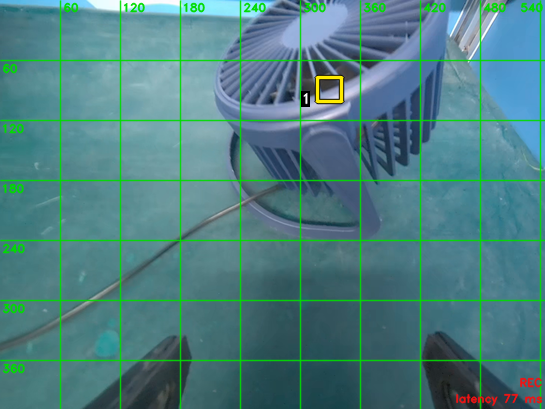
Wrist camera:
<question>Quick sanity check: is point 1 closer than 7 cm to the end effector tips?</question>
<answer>No</answer>
